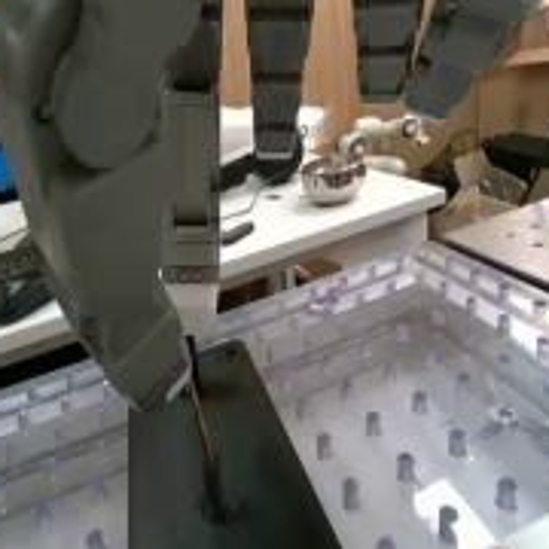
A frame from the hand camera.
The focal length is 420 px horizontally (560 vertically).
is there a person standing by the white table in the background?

no, there's nobody by the white table.

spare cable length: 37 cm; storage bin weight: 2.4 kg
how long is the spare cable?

the spare cable is 37 cm long.

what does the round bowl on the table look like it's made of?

it looks like shiny metal, maybe stainless steel.

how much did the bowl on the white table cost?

i can't tell what the bowl cost from a photo.

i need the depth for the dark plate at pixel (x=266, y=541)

14.1 cm

